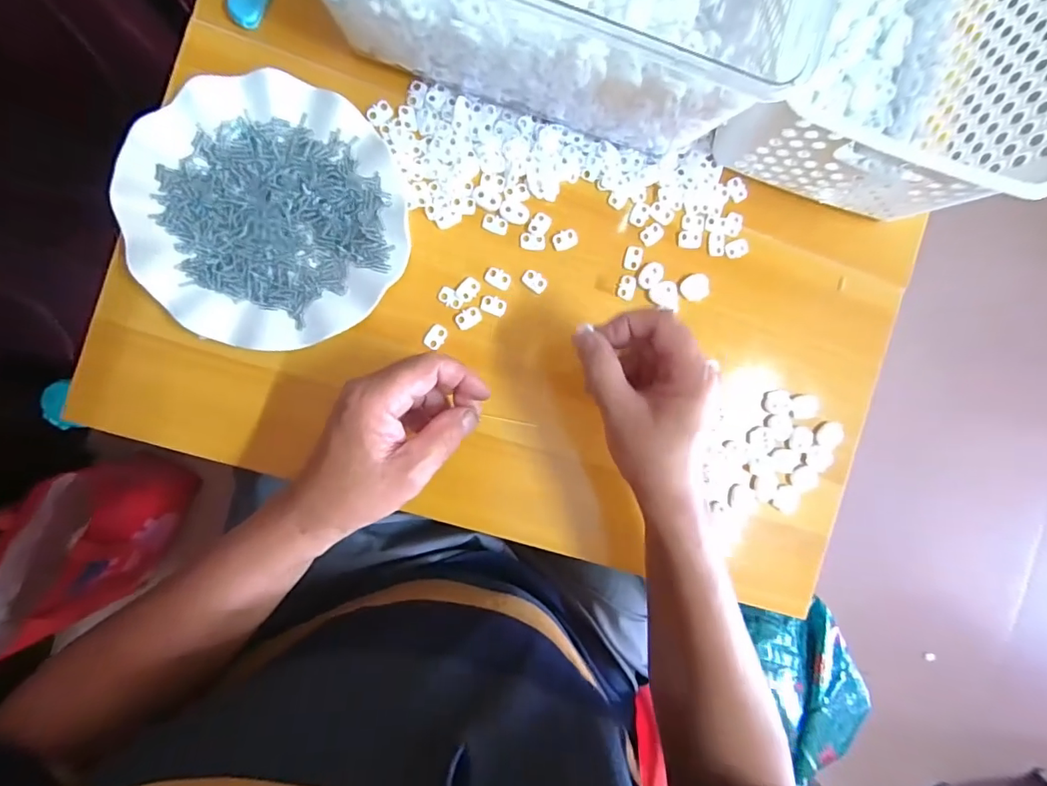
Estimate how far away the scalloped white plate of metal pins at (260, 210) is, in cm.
35.4
